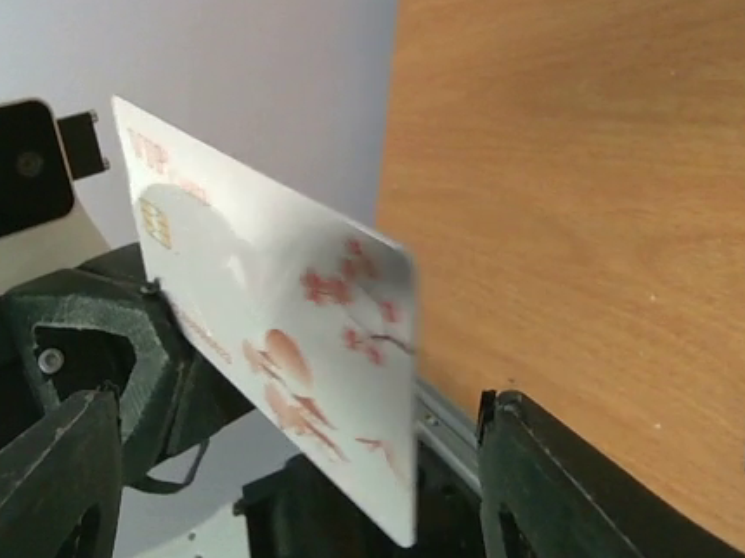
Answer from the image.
Aligning the claw with the whitish VIP card in the end effector's frame takes 0.1 centimetres left and 1.1 centimetres up.
The gripper's remaining advance to be level with the whitish VIP card is 1.7 centimetres.
